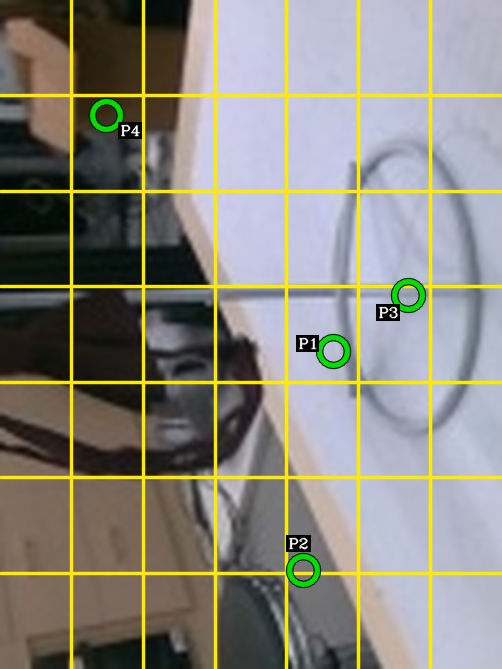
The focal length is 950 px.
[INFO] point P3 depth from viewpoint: 0.42 meters
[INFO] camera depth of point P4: 2.53 meters
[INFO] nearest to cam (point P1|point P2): point P1
